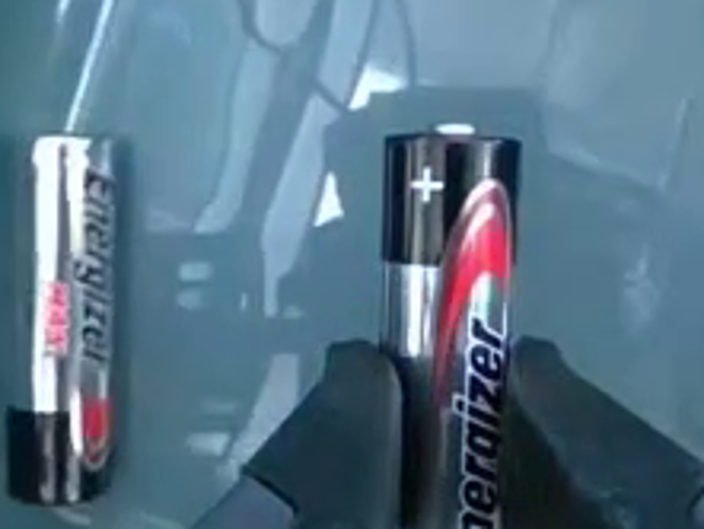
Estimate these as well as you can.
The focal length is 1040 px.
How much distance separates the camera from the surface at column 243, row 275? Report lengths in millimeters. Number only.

143

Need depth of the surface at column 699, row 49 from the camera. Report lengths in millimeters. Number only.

135

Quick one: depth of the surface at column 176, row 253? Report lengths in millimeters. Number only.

143

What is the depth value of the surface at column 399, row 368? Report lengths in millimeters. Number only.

100

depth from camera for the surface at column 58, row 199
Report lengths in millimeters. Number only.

132

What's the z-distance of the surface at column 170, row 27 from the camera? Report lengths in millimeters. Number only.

139

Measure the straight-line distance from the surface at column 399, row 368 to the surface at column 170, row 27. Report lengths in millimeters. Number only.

64

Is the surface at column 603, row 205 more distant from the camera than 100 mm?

yes

